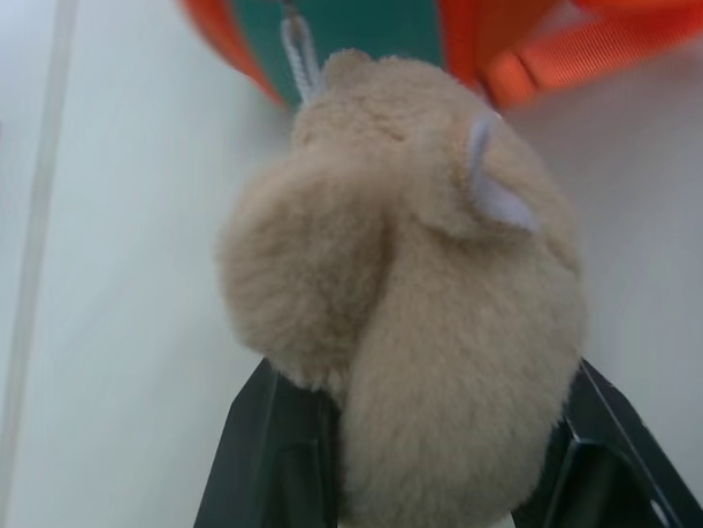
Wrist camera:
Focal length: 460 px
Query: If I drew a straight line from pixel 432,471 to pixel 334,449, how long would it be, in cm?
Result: About 1.4cm.
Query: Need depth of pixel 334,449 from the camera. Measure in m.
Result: About 0.063m.
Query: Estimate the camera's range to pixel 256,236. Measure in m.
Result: About 0.058m.
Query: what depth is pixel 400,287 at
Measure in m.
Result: About 0.061m.
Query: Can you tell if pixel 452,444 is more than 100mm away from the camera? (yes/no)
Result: No.
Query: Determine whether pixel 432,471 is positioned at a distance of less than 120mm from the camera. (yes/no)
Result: Yes.
